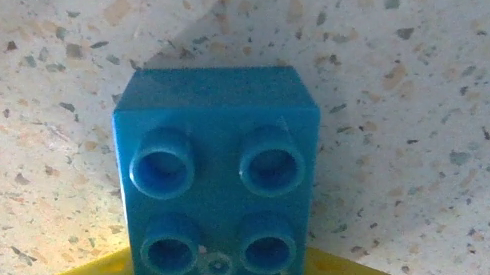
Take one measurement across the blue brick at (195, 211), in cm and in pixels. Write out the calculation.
Actual span ≈ 3.1 cm
Edges: (126, 211), (308, 211)
Apparent span = 308 - 126 = 182 px
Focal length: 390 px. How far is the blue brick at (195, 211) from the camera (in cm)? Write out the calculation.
Distance from the camera = focal length × actual span / apparent span = 390 × 3.1 / 182 = 6.6 cm
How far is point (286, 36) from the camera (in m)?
0.073
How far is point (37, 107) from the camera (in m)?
0.078
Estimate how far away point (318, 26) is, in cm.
7.2
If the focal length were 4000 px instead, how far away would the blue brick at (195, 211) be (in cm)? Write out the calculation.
Distance from the camera = focal length × actual span / apparent span = 4000 × 3.1 / 182 = 68.1 cm
